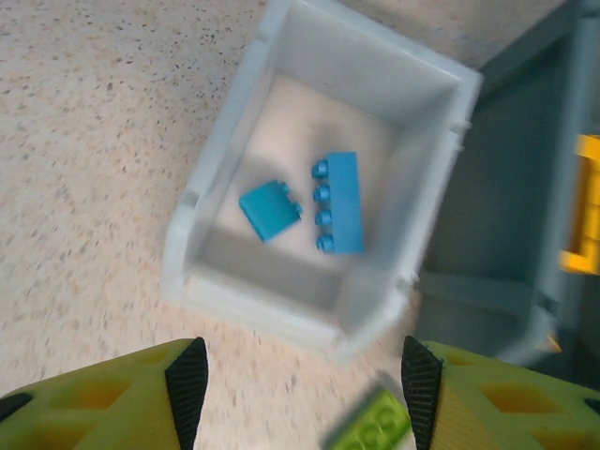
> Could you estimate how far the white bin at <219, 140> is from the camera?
0.174 metres.
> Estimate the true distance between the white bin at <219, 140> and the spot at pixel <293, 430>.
0.195 metres.
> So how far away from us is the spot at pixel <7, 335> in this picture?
0.221 metres.
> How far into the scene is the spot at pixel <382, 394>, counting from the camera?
0.250 metres.
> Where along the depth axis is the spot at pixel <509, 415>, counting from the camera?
0.057 metres.
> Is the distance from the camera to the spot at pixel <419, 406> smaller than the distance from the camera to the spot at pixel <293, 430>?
Yes.
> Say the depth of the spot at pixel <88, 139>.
0.237 metres.
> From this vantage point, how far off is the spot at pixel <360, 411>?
0.252 metres.
